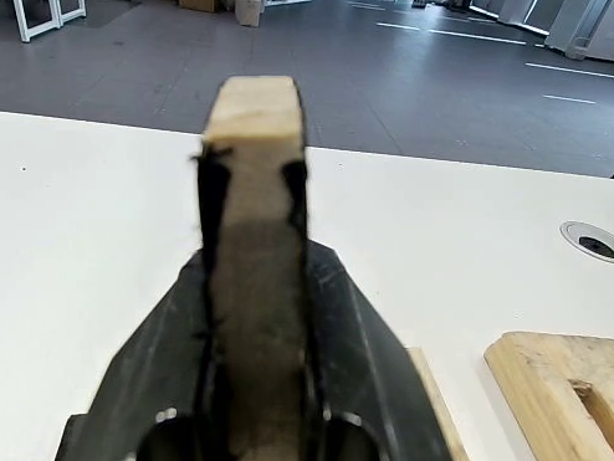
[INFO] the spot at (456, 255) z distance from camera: 12.7 in
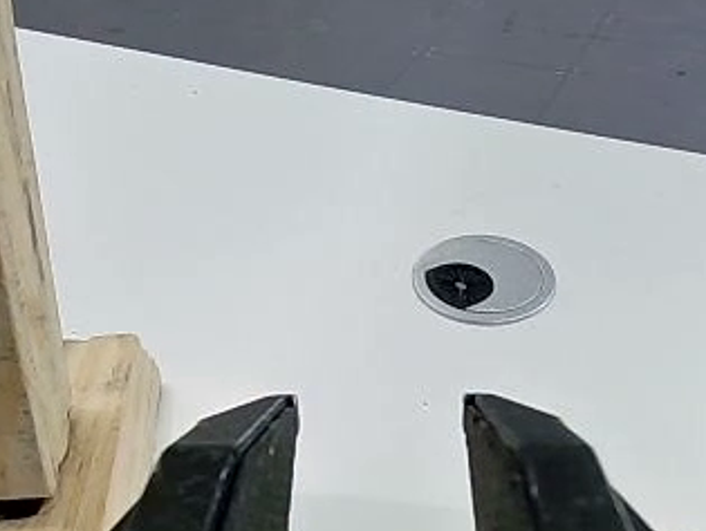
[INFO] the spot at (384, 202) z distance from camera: 13.3 in
